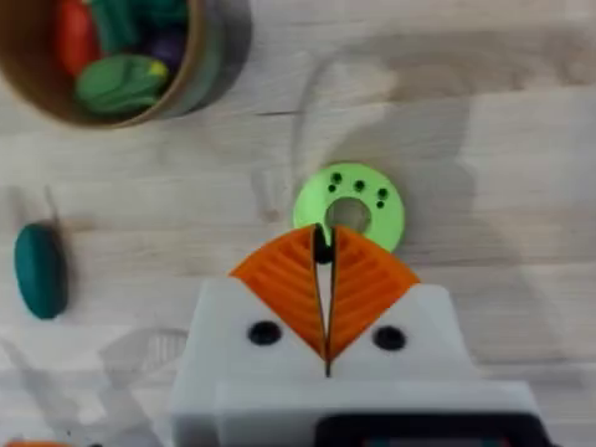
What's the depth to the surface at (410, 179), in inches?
It's 14.3 in away.
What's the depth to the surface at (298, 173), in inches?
It's 14.8 in away.
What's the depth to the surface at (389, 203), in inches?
It's 13.8 in away.
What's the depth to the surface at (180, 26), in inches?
It's 11.9 in away.
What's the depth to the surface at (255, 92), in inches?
It's 14.4 in away.
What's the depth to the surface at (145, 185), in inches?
It's 15.7 in away.
